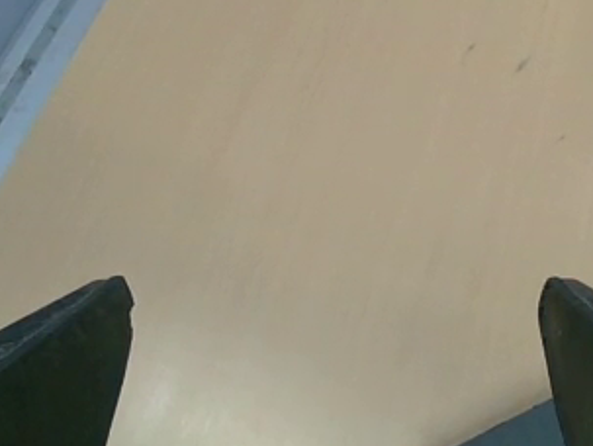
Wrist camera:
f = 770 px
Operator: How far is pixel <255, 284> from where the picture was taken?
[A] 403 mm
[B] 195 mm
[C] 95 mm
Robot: [A]
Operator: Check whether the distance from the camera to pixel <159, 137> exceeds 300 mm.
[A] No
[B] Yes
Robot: [B]
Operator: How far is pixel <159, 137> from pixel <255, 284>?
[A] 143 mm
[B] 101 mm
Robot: [B]
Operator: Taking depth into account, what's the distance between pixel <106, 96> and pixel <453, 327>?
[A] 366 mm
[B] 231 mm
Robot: [B]
